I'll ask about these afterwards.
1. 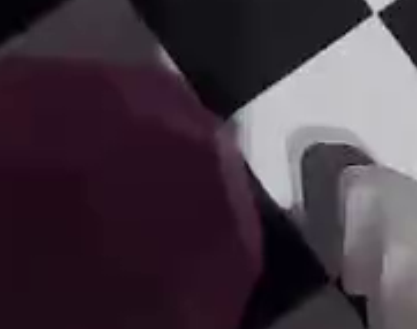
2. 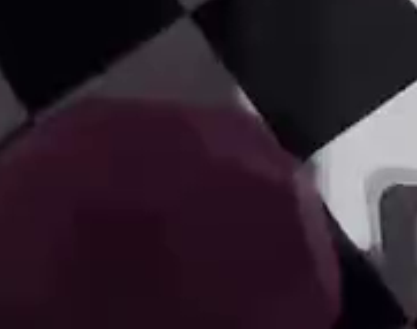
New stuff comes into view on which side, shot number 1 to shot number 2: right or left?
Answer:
Left
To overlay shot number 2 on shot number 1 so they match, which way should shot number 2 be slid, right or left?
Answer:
Left
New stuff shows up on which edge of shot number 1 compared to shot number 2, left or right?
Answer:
Right
